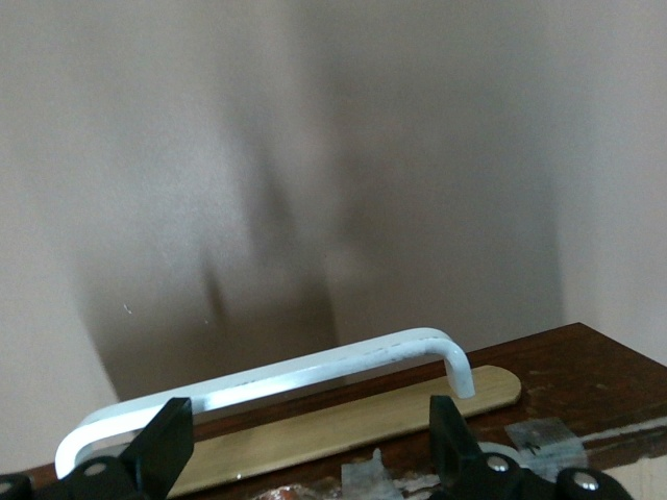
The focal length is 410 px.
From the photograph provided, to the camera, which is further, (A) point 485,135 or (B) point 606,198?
(B) point 606,198

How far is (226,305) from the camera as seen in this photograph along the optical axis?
0.979 ft

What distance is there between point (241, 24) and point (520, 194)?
227 millimetres

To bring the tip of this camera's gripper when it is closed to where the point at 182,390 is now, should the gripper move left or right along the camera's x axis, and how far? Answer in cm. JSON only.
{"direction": "left", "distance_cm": 5.1}

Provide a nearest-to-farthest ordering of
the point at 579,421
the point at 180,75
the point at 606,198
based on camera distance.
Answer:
the point at 579,421 < the point at 180,75 < the point at 606,198

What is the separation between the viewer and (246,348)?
30.8 cm

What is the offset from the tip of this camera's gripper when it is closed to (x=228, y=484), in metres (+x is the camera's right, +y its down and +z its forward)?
(-0.030, 0.024, -0.014)

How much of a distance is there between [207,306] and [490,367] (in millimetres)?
203

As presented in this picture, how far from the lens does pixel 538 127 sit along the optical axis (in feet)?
0.95

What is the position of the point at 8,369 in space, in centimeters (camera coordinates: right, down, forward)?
(-24.0, 8.4, 29.3)

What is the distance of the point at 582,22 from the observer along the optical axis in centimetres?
27.5

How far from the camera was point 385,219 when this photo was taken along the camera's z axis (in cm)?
29.4

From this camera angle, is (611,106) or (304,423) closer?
(304,423)

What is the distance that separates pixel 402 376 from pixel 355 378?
0.02 m

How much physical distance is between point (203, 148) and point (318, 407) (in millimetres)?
184

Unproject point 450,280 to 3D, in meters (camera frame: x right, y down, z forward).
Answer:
(0.088, 0.020, 0.311)

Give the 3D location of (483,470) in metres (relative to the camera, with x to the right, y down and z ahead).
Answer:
(0.037, 0.055, 0.102)

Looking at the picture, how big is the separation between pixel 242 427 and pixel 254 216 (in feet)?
0.49

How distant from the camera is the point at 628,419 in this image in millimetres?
145

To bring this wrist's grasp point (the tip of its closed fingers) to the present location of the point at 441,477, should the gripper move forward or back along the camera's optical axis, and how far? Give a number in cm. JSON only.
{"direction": "back", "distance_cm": 3.6}

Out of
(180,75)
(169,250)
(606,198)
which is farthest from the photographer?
(606,198)

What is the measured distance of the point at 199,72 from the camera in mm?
259

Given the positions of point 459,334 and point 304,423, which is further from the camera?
point 459,334

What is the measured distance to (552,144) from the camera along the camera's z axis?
293mm

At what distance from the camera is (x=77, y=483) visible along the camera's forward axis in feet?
0.32

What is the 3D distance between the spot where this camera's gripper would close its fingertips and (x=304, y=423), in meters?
0.008

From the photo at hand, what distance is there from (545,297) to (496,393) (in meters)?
0.19
